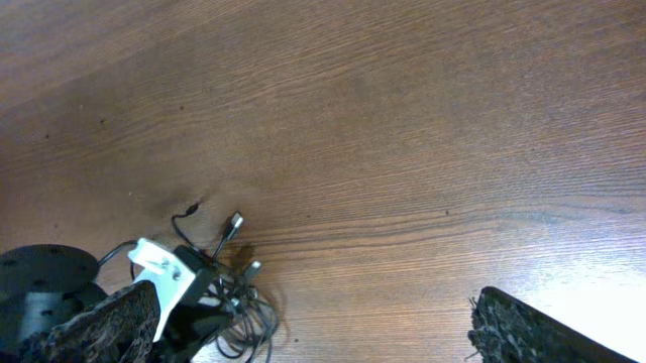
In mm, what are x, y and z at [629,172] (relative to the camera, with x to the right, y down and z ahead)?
(250, -6, 262)

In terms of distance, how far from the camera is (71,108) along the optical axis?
0.430 metres

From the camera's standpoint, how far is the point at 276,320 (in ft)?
1.219

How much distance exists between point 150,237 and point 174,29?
25.3cm

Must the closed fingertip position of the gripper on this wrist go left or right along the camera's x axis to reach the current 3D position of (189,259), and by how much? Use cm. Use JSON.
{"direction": "left", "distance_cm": 11.4}

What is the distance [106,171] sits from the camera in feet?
1.387

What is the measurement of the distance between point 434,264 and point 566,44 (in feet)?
0.718

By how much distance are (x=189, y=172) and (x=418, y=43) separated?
284 millimetres

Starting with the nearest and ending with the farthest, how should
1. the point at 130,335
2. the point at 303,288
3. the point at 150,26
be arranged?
the point at 130,335
the point at 303,288
the point at 150,26

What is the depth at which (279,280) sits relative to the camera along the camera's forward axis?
0.365 metres

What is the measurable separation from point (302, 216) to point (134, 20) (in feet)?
1.009

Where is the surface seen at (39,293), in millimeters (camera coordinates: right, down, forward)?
(-170, 69, 197)

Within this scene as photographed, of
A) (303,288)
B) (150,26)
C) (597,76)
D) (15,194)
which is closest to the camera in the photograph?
(597,76)

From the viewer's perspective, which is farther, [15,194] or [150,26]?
[15,194]

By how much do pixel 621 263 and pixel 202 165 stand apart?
41.1 centimetres

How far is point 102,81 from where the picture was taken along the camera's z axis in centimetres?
41.0

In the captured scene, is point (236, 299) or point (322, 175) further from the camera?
point (236, 299)

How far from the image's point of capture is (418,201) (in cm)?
31.3

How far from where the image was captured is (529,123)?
0.916ft

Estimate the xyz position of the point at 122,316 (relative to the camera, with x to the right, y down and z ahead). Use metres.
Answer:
(-0.047, 0.032, 0.077)

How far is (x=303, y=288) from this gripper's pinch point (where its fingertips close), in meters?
0.276

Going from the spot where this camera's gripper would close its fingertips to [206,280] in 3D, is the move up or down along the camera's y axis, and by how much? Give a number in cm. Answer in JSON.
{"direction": "down", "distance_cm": 5.4}

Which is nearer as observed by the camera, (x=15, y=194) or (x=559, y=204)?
(x=559, y=204)

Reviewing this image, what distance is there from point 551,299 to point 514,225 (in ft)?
0.241

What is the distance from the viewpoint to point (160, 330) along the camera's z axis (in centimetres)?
28.1

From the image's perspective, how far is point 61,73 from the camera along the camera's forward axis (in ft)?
1.408

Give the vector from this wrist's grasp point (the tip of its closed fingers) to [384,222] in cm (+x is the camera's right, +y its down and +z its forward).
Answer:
(6.3, 0.6, 23.0)
